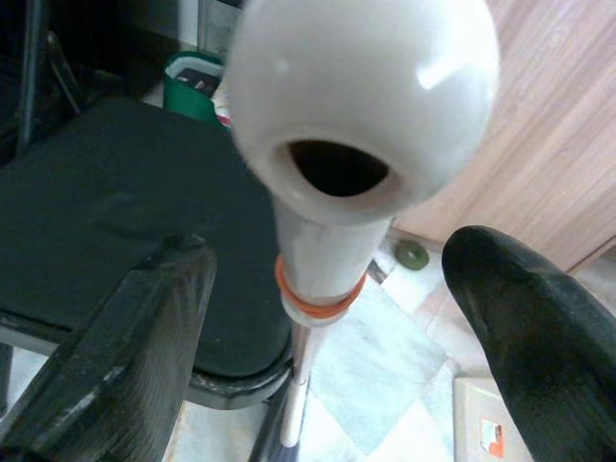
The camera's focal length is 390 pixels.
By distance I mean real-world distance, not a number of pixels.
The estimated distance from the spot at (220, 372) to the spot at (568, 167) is 31.0 inches.
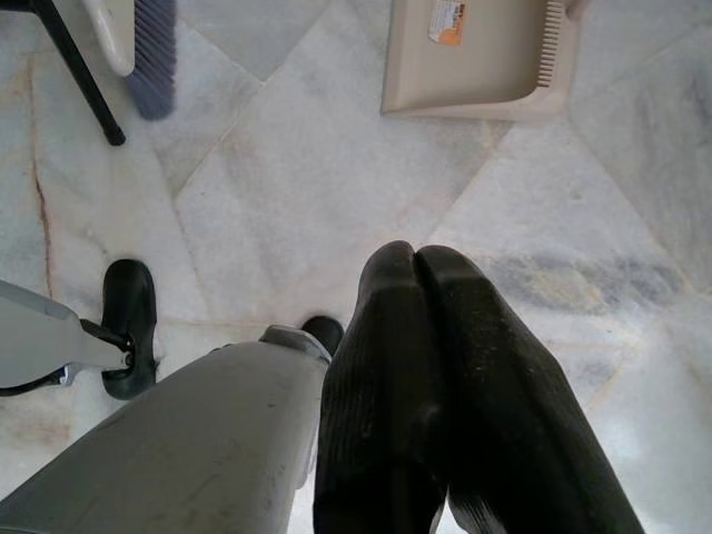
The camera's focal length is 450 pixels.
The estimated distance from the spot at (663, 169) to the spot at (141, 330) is 30.3 inches.
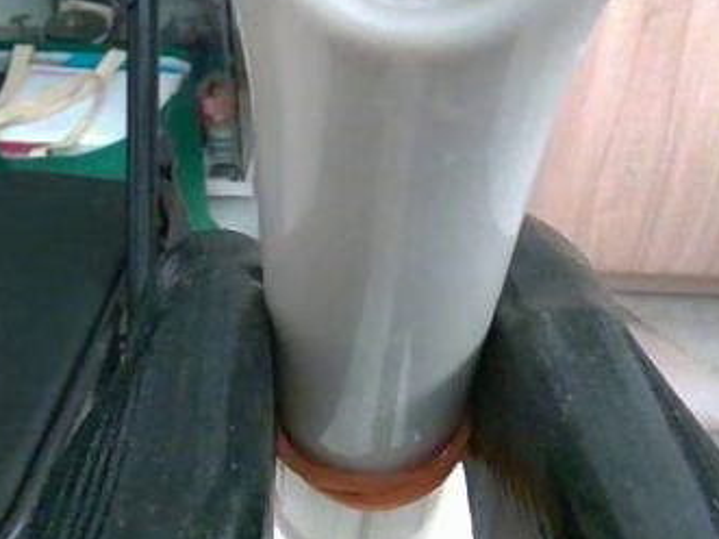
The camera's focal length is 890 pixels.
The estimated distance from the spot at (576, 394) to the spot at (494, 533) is 0.7 inches.
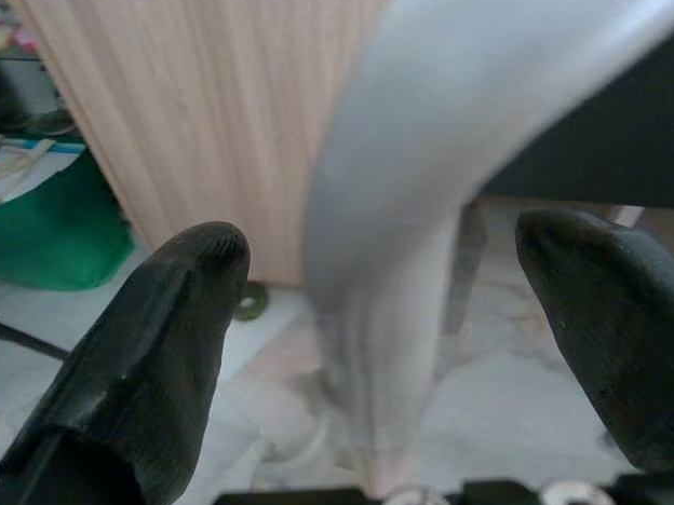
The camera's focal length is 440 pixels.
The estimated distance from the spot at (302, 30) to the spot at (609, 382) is 20.2 inches.
